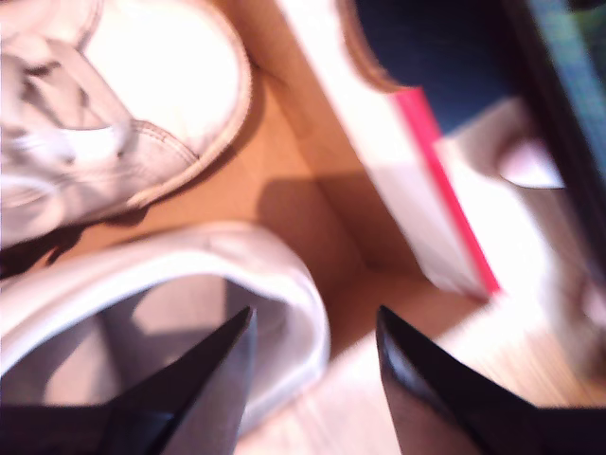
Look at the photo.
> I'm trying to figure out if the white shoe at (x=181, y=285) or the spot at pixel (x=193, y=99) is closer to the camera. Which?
spot at pixel (x=193, y=99)
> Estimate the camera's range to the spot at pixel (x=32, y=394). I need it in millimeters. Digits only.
160
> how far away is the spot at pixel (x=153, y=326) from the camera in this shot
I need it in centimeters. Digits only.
20.8
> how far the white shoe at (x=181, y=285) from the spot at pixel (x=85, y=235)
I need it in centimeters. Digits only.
5.2
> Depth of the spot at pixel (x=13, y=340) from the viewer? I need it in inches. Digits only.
4.9
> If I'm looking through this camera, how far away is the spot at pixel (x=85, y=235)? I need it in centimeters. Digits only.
21.0
